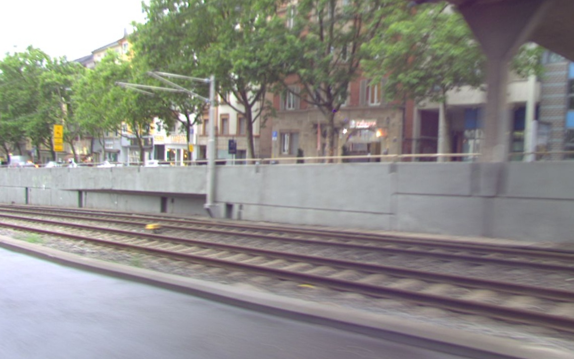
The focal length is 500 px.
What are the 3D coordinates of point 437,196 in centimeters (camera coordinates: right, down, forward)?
(412, 46, 1335)

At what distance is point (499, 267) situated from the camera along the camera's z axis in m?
8.73

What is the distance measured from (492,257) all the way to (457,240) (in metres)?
2.51

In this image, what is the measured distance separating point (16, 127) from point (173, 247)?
81.8 metres

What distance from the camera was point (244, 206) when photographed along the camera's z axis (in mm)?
20002

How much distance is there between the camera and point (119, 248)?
51.1ft

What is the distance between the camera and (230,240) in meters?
14.8

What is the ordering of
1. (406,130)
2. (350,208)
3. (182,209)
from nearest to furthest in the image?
(350,208) < (182,209) < (406,130)

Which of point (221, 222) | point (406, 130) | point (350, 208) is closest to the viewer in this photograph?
point (350, 208)

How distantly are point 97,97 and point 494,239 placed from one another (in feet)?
165

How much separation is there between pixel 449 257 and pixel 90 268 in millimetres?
7248

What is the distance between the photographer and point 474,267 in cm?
904

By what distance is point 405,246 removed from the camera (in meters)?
12.0

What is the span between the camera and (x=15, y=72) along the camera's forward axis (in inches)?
3100

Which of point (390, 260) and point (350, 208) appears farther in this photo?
point (350, 208)

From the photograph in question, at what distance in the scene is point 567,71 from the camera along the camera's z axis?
26773mm

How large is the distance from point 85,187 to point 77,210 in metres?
2.37

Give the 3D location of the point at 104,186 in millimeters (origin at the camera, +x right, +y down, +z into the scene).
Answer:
(-10286, 383, 30170)

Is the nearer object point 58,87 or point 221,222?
point 221,222

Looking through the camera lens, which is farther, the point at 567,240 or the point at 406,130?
the point at 406,130

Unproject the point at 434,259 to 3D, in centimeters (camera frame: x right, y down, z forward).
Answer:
(294, 155, 971)

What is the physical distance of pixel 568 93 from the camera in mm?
26845

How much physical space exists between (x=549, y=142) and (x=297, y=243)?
1259cm
